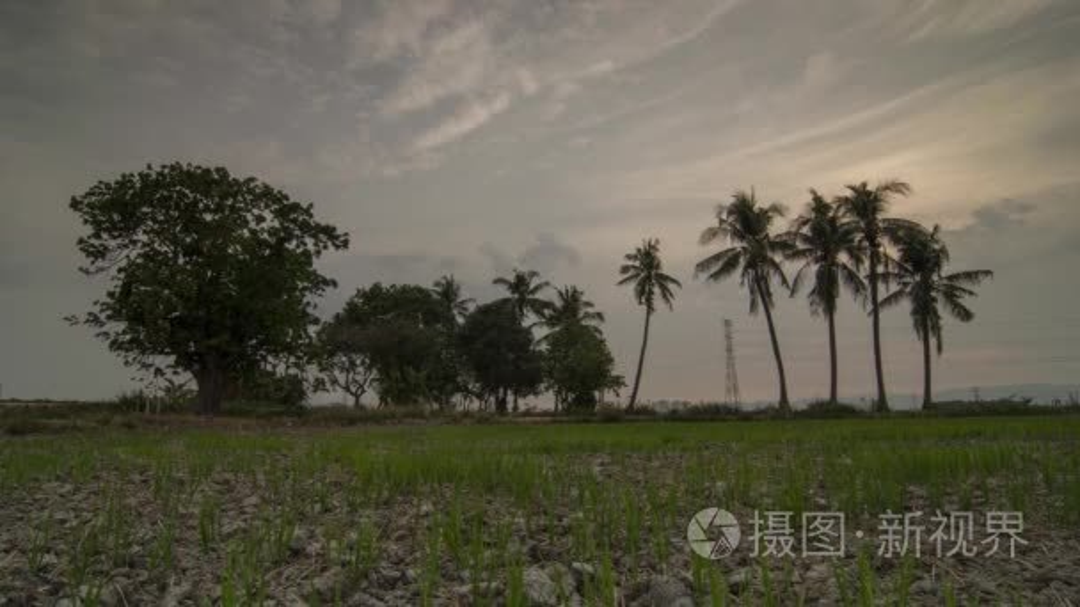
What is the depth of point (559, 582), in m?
3.914
